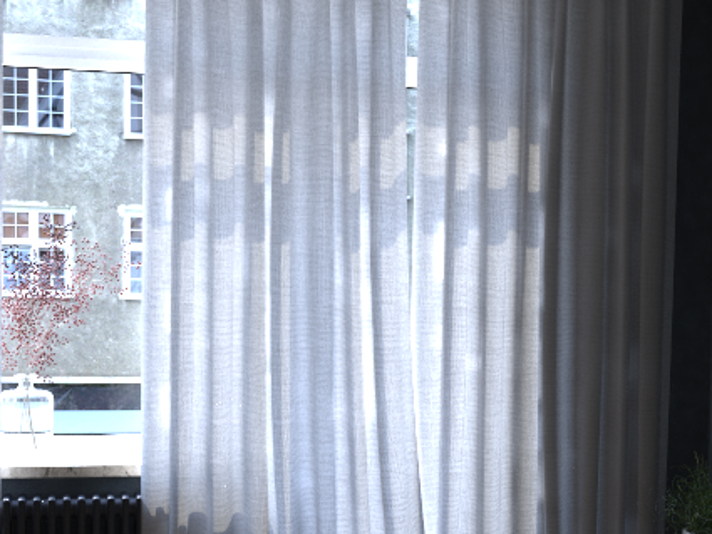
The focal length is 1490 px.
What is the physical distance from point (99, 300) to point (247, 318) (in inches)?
24.3

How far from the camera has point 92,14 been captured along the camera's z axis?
519 cm

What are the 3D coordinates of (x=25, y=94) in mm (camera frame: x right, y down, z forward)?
(-1103, -574, 5145)

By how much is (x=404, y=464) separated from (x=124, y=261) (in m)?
1.20

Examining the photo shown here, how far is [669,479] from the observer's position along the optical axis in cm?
535

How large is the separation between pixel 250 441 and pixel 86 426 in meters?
0.67

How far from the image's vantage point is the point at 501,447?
5051 mm

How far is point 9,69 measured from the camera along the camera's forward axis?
5136 millimetres

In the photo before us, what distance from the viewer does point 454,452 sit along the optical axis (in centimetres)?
497

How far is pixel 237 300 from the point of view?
489 cm

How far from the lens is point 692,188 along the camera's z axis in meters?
5.38

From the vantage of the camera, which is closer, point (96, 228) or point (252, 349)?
point (252, 349)

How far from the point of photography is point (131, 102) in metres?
5.21

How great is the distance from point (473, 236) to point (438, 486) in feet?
2.81

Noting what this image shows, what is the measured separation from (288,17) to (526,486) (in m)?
1.75

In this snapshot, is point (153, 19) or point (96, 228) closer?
point (153, 19)

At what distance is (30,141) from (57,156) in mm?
99

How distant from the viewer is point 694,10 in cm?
538

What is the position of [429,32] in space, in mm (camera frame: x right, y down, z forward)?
(249, -780, 5016)

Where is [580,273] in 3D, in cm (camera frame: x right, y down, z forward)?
(78, 2, 511)
